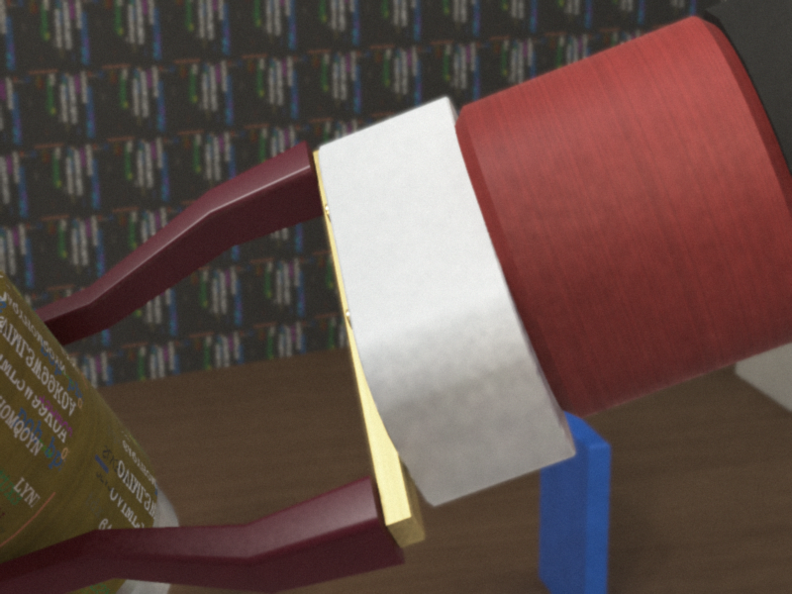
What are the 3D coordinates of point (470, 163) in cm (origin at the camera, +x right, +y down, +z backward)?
(1.5, -2.7, -29.9)

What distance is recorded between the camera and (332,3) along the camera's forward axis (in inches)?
139.79

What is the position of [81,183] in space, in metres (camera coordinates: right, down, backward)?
(-0.714, -0.258, -3.395)

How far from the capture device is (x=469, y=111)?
31.1 centimetres

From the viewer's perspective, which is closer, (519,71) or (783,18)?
(783,18)

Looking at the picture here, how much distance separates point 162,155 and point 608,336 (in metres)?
3.240

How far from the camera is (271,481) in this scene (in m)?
2.994

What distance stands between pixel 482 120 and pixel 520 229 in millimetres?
28

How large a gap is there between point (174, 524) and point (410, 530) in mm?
100

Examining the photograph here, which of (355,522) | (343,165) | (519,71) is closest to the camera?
(355,522)

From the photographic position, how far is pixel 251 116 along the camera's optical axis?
3.534 metres

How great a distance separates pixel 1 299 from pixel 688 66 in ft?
0.483

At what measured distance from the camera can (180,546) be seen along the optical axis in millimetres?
297

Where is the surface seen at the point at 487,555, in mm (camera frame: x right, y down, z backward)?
(163, 462, -2667)

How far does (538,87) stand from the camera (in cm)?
30.8

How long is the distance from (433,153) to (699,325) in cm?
6.9

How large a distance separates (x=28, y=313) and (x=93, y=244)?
3187 millimetres

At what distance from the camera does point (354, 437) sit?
10.551ft

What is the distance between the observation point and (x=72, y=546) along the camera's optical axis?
0.308 m

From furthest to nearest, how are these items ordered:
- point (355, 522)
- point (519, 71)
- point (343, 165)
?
point (519, 71)
point (343, 165)
point (355, 522)

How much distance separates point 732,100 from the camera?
0.286m

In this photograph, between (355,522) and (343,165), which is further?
(343,165)
